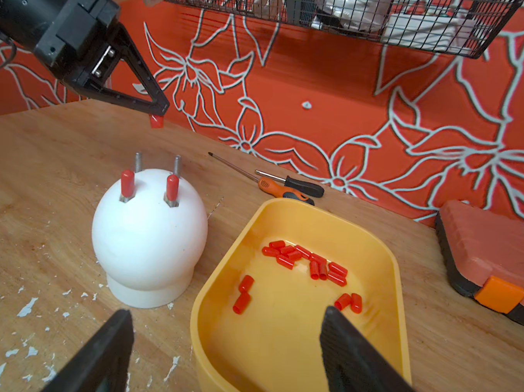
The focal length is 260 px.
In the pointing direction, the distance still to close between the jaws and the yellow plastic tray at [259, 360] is 8.5 cm.
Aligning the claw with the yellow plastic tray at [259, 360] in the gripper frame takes 3.0 cm to the right and 17.1 cm down.
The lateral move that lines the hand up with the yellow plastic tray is 3.0 cm to the right.
